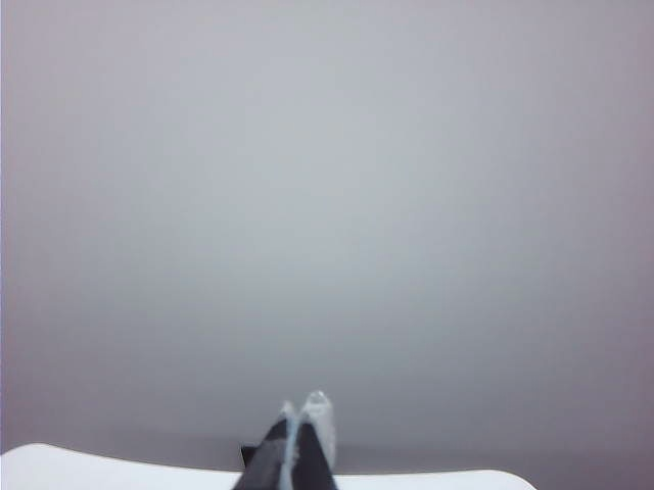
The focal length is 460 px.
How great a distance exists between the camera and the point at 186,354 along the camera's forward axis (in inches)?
38.75

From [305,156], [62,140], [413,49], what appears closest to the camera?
[413,49]

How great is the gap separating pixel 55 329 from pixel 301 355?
577 millimetres

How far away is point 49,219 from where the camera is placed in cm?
96.2

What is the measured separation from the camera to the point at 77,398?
1100mm

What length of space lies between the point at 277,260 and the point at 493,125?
0.437m

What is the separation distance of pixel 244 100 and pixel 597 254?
62.6 centimetres

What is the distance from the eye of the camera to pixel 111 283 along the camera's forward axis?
0.973 meters

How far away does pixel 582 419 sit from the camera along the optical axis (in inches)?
32.13

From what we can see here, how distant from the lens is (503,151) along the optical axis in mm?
726

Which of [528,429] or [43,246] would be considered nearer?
[528,429]

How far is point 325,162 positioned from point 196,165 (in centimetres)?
24.2

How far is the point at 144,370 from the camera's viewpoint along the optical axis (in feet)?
3.361

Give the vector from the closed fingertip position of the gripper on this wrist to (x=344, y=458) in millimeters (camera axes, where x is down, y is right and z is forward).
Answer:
(409, 34, 870)

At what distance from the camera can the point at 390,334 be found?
85.6 centimetres

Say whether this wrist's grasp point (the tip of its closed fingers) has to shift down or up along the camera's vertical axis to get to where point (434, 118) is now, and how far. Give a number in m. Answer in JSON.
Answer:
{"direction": "up", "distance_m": 0.234}

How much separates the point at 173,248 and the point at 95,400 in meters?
0.465

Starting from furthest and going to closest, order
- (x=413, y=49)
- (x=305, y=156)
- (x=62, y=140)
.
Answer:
(x=62, y=140)
(x=305, y=156)
(x=413, y=49)

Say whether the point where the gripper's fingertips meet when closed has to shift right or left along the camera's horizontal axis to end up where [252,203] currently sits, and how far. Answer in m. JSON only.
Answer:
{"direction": "left", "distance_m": 0.137}

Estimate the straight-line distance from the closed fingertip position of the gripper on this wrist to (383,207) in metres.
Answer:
0.709

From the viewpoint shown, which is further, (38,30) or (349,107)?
(38,30)

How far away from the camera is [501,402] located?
2.770 ft

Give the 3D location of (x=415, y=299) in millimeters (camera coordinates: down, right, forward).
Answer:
(100, 147, 826)

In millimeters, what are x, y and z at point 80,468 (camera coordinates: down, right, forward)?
(297, -334, 616)

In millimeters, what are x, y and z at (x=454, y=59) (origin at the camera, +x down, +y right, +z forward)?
(-278, 183, 704)

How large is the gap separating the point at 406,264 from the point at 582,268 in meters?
0.279

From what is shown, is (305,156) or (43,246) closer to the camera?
(305,156)
